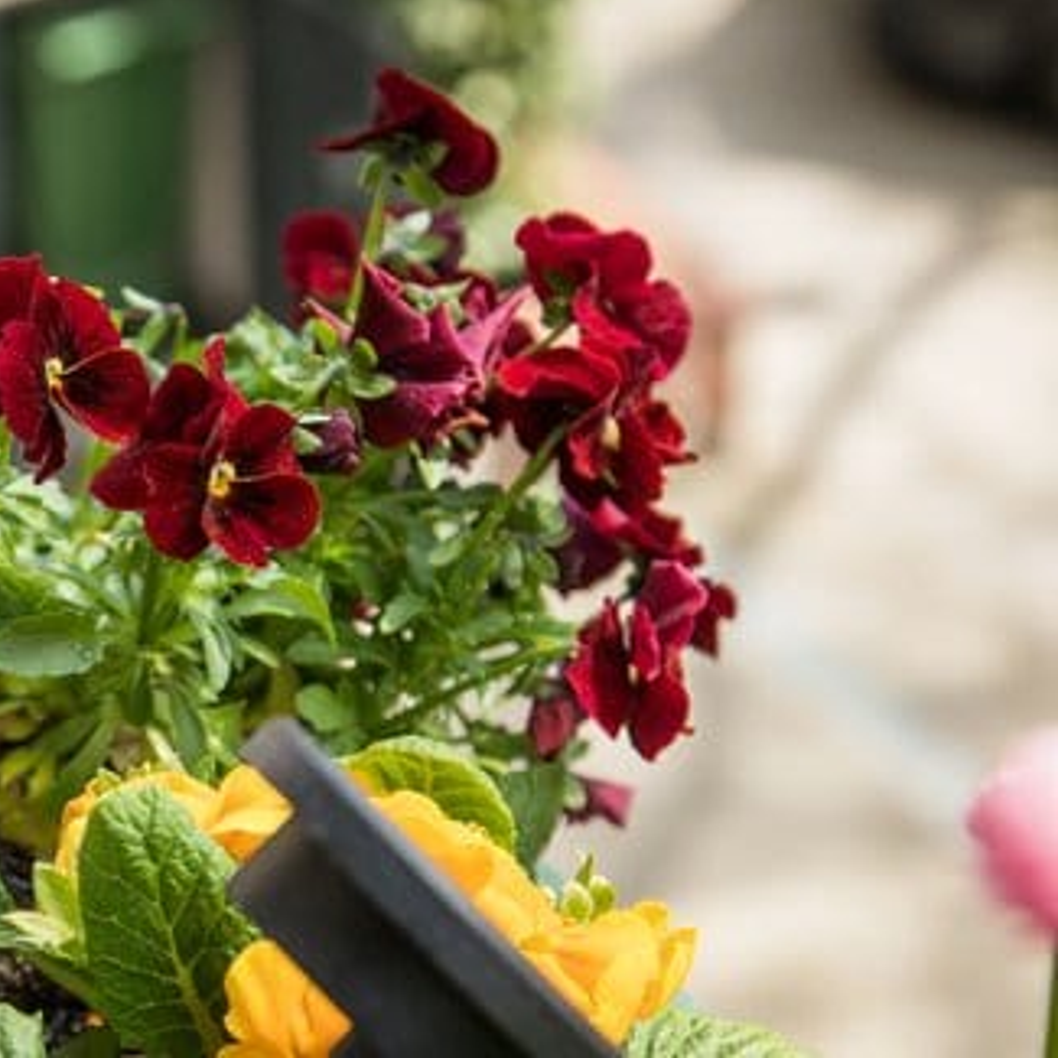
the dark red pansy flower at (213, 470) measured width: 4.6 cm
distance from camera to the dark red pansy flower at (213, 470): 109.0 cm
